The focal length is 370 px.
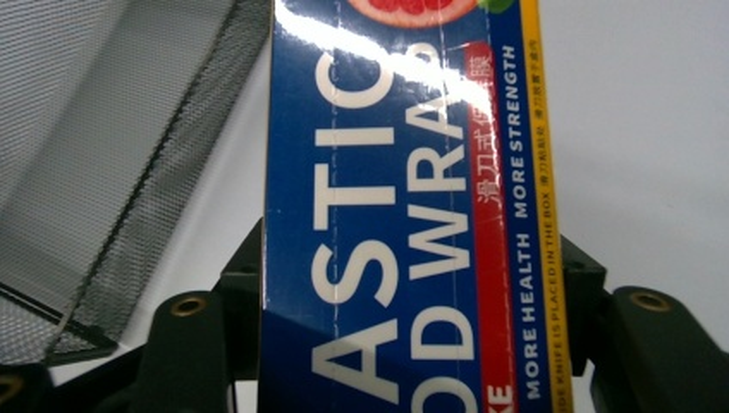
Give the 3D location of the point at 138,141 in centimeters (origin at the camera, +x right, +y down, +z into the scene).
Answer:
(-17.7, -5.2, 29.3)

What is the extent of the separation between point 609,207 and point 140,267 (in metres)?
0.30

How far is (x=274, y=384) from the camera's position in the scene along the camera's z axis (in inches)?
2.61

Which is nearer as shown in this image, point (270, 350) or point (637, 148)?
point (270, 350)

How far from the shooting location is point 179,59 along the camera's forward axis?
1.010 ft

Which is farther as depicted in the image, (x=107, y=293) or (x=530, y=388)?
(x=107, y=293)

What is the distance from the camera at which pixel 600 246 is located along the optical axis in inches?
8.75

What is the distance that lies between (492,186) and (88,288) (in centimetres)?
24.5

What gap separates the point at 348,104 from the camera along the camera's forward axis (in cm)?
7.5

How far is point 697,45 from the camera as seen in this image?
0.24 m

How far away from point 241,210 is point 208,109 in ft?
0.24

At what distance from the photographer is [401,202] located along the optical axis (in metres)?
0.07

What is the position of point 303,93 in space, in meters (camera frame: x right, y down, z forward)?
(-0.012, -0.023, 0.076)

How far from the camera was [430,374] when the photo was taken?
0.214ft

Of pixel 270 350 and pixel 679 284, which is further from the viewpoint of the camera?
pixel 679 284

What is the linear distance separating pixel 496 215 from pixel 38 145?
38.2cm

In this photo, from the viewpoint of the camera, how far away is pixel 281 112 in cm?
7.6

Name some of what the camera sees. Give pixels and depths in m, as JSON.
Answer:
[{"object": "basket", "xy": [110, 129], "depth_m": 0.300}, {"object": "box", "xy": [404, 214], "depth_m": 0.070}]
